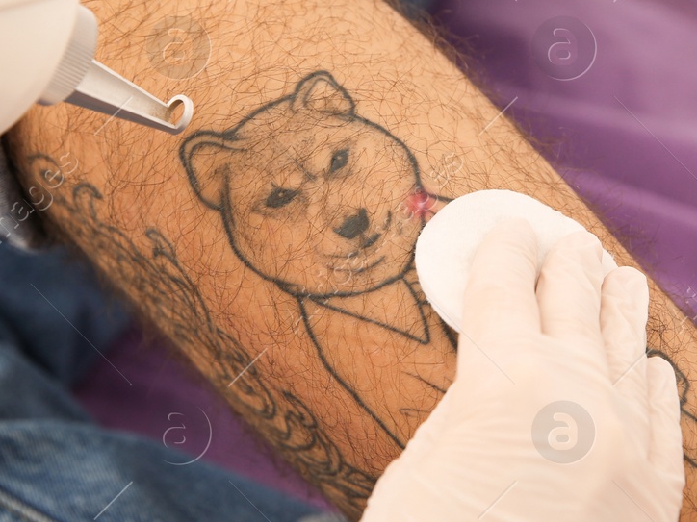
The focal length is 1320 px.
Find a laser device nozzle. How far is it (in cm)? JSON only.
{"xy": [110, 85], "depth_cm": 37.8}
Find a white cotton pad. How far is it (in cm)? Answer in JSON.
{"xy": [466, 237], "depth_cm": 42.3}
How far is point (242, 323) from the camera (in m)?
0.443
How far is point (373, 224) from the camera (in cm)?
42.7
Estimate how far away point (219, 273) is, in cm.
44.0
